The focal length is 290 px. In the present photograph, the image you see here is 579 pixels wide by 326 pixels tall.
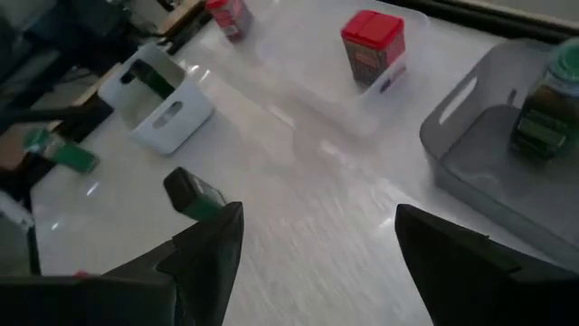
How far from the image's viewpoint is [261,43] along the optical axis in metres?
0.556

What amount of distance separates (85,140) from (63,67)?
409 millimetres

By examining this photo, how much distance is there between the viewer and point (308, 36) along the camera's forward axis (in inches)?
20.13

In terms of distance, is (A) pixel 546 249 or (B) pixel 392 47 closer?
(A) pixel 546 249

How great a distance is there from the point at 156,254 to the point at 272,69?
1.567ft

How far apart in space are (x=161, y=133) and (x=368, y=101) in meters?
0.320

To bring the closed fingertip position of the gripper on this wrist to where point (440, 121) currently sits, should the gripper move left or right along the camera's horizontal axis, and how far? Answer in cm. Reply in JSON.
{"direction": "right", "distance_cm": 12.8}

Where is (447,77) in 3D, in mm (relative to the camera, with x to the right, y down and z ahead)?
(194, -111, 368)

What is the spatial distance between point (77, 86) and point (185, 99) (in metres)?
0.584

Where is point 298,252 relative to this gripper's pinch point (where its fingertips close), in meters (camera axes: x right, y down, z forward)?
(-0.006, 0.082, 0.228)

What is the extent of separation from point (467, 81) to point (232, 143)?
324 mm

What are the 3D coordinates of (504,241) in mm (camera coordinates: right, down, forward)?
(194, 70, 267)

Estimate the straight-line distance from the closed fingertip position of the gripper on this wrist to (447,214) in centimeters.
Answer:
23.8

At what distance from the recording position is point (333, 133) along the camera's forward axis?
0.396 m

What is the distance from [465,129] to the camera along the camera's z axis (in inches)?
12.66

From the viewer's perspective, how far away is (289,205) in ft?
1.214

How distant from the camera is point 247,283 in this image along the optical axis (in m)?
0.342

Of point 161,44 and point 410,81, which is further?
point 161,44

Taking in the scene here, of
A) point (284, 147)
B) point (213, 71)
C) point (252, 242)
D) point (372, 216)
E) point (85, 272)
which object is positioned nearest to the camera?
point (372, 216)

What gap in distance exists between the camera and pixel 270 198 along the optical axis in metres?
0.384

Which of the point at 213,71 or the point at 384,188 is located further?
the point at 213,71

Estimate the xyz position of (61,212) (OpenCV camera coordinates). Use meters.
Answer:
(-0.446, 0.091, 0.557)

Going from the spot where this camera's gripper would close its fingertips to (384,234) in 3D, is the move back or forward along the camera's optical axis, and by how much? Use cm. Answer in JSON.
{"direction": "forward", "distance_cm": 20.1}

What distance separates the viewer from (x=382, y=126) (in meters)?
0.372

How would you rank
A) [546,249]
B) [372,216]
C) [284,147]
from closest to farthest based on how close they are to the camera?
[546,249], [372,216], [284,147]

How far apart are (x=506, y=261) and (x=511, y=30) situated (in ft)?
1.345

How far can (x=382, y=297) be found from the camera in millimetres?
283
